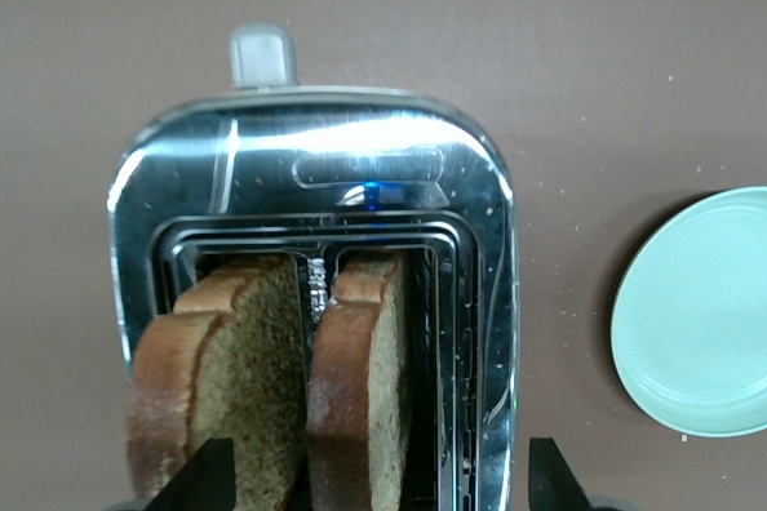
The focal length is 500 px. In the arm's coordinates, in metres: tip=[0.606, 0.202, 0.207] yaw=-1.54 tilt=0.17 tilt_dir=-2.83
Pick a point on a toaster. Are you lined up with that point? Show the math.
Toaster: pixel (314, 176)
Where the gripper would land: (383, 448)
Error right in the image ≈ -0.021 m
Error up in the image ≈ 0.086 m
Image right, in the arm's axes = (cos(yaw), sin(yaw)) = (cos(-1.54), sin(-1.54)) = (0.031, -1.000)
Image up, in the arm's axes = (-sin(yaw), cos(yaw)) = (1.000, 0.031)
Move = error right × image right + error up × image up = -0.021 × (0.031, -1.000) + 0.086 × (1.000, 0.031) = (0.085, 0.024) m
New position = tip + move = (0.606, 0.202) + (0.085, 0.024) = (0.691, 0.226) m
Distance to move = √(0.085² + 0.024²) = 0.088 m
Lined up (within 0.02 m)? 0.088 ≥ 0.02, so no
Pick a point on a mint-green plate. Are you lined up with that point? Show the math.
Mint-green plate: pixel (718, 315)
Where the gripper would land: (383, 448)
Error right in the image ≈ 0.259 m
Error up in the image ≈ -0.043 m (measured in the arm's xy plane; from this camera angle, the point appears above the landing spot)
Image right, in the arm's axes = (cos(yaw), sin(yaw)) = (cos(-1.54), sin(-1.54)) = (0.031, -1.000)
Image up, in the arm's axes = (-sin(yaw), cos(yaw)) = (1.000, 0.031)
Move = error right × image right + error up × image up = 0.259 × (0.031, -1.000) + (-0.043) × (1.000, 0.031) = (-0.035, -0.260) m
New position = tip + move = (0.606, 0.202) + (-0.035, -0.260) = (0.571, -0.058) m
Distance to move = √((-0.035)² + (-0.260)²) = 0.262 m
Lined up (within 0.02 m)? 0.262 ≥ 0.02, so no
